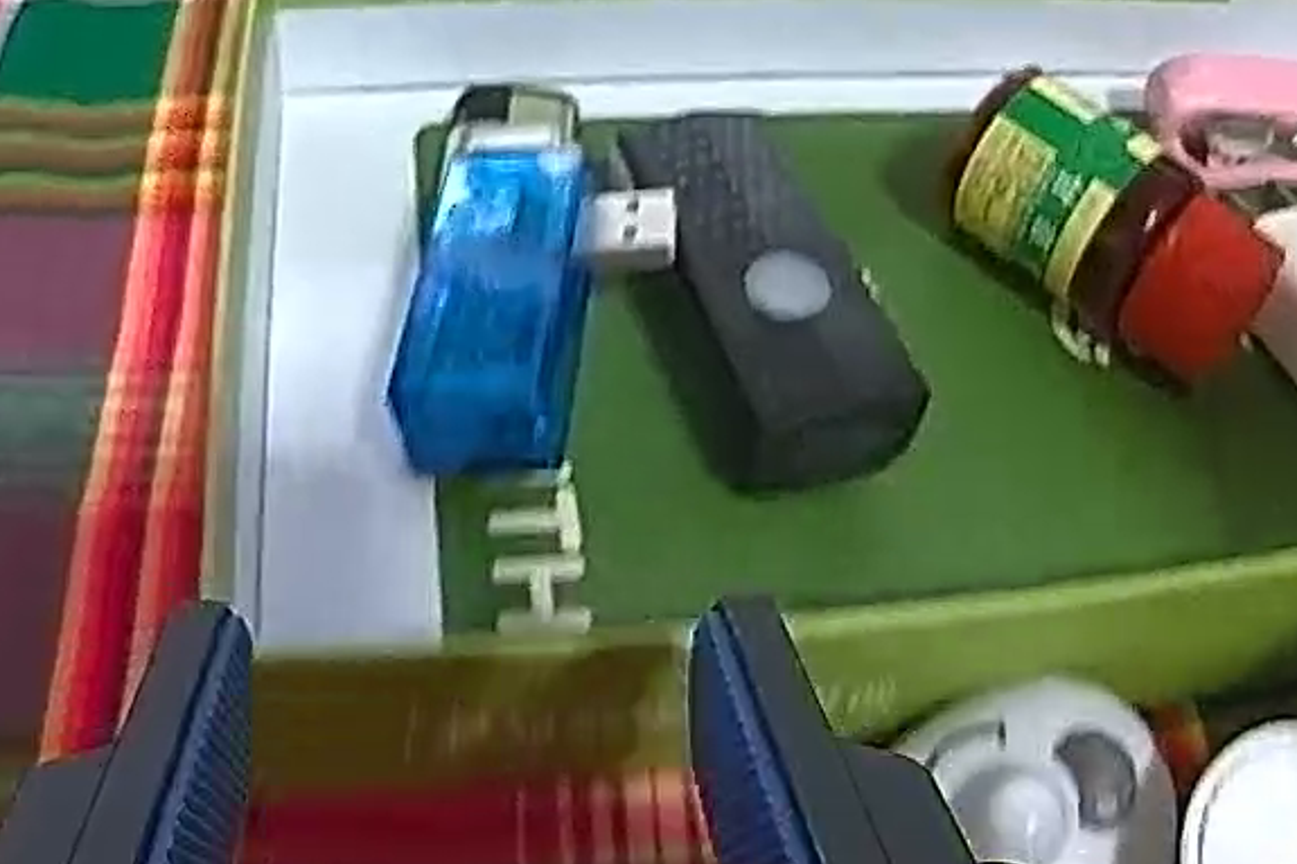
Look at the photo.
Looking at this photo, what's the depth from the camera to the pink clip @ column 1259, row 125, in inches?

Roughly 9.1 inches

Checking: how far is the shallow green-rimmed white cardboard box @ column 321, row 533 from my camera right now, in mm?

Roughly 192 millimeters

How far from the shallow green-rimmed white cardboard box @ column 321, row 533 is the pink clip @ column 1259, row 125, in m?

Roughly 0.186 meters

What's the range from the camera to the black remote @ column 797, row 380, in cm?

Roughly 18.4 centimeters

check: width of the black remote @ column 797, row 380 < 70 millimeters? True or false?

True

